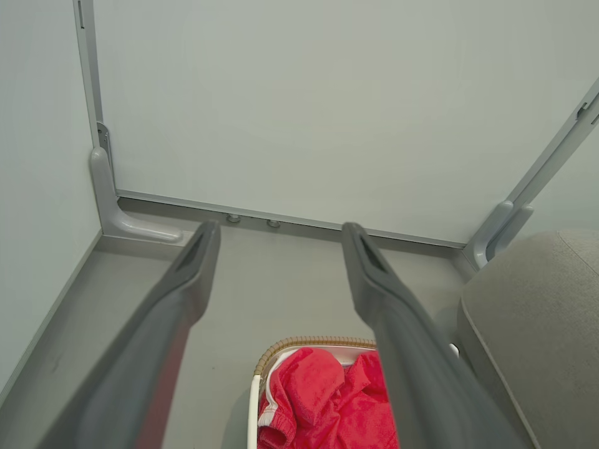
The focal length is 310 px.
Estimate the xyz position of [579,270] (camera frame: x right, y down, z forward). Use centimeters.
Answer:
(42.2, 7.0, 47.8)

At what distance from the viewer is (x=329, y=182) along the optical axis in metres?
0.72

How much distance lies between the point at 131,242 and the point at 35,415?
1.194 ft

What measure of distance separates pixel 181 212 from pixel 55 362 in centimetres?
43.1

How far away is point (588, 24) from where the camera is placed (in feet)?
1.83

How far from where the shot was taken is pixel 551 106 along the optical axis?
66.2 cm

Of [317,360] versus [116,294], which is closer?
[317,360]

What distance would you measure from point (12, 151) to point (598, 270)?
2.588 ft

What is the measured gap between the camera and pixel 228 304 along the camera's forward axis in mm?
631

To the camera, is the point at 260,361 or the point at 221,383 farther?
the point at 221,383

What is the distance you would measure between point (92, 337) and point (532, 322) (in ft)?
2.40

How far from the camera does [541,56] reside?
1.941 feet

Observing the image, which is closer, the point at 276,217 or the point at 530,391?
the point at 530,391

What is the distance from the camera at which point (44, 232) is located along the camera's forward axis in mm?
383

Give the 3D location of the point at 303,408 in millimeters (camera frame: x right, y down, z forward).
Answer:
(5, 214, 359)

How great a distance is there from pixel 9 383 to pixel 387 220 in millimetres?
801

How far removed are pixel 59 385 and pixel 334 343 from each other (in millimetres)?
431

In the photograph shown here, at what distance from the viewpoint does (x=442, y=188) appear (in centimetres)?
77.1

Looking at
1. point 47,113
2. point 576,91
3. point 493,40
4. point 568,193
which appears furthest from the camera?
point 568,193

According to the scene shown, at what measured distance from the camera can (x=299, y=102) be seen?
59.4cm

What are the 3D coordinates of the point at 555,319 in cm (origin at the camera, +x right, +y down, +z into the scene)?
(38.2, 14.2, 47.5)

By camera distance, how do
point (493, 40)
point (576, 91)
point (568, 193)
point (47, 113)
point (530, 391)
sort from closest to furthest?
point (47, 113) → point (530, 391) → point (493, 40) → point (576, 91) → point (568, 193)

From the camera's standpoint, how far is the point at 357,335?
2.176 feet
